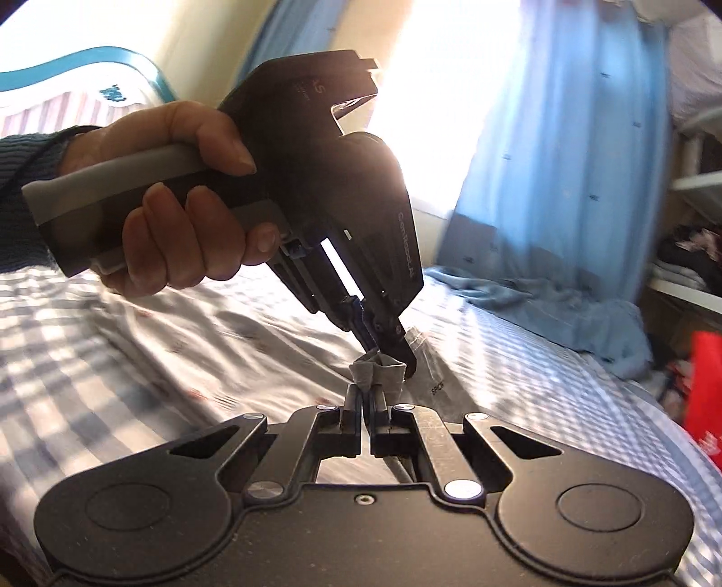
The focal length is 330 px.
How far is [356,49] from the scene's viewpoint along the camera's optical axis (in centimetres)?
133.5

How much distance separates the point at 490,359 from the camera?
1.982ft

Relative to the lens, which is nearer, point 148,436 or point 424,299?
point 148,436

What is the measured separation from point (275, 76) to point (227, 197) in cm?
5.9

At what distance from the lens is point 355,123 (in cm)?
142.9

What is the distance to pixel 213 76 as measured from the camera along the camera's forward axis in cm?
132.5

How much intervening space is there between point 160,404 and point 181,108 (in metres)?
0.209

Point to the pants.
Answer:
(377,372)

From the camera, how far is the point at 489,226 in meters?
1.373

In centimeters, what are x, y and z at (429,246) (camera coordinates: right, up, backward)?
(27.9, 27.7, -144.0)

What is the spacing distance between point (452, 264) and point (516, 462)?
1.429 m

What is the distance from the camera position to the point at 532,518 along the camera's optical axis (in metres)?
0.045

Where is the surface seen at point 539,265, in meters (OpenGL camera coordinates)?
(0.766, 0.198, -1.334)

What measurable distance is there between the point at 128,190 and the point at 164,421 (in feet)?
0.565

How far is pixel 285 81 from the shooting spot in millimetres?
119

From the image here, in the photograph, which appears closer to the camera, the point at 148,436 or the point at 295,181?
the point at 295,181

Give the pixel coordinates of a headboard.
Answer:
[90,76]

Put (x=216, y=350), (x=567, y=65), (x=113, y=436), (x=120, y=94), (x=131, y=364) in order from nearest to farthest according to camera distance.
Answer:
(x=113, y=436), (x=131, y=364), (x=216, y=350), (x=120, y=94), (x=567, y=65)

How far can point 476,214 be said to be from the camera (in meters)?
1.378
